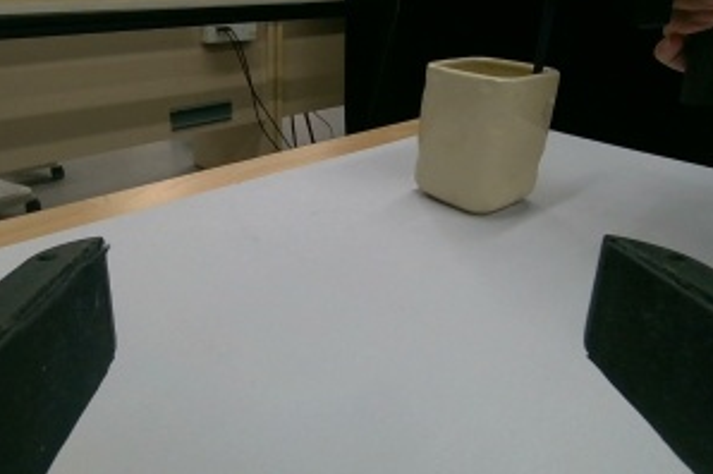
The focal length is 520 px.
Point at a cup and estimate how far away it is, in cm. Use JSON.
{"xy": [486, 96], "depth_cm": 36.7}
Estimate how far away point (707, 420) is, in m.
0.070
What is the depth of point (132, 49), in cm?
138.0
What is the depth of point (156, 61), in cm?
143.6
